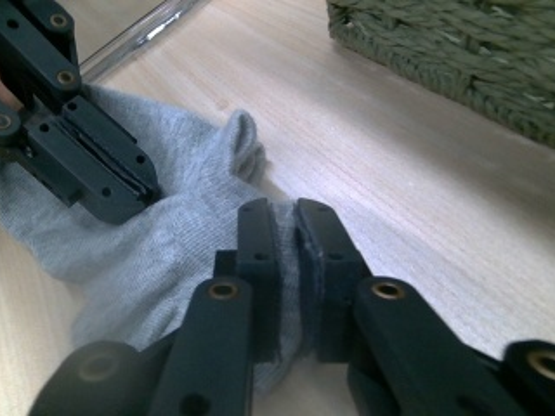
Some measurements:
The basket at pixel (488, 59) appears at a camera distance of 10.5 cm.
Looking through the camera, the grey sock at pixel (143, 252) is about 9.8 cm away.
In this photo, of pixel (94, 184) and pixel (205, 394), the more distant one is pixel (94, 184).
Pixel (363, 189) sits 11.9 cm from the camera.
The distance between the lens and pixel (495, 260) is 10.0 cm.
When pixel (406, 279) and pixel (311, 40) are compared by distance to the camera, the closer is pixel (406, 279).
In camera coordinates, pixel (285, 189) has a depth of 12.7 cm.
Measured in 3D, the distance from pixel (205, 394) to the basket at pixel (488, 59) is 10.8 cm.
